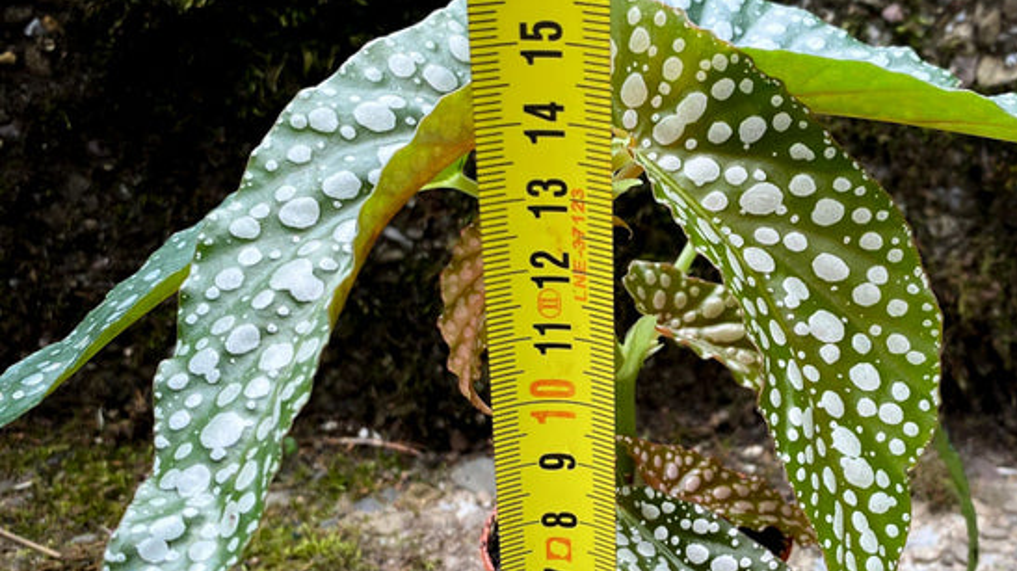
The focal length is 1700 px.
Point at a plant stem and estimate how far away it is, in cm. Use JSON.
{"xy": [629, 384], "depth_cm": 31.2}
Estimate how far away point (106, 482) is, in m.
0.394
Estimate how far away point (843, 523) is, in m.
0.257
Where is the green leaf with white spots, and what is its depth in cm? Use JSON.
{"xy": [796, 285], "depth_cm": 26.0}
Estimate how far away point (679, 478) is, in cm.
31.2
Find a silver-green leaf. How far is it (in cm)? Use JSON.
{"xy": [261, 331], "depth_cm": 25.3}
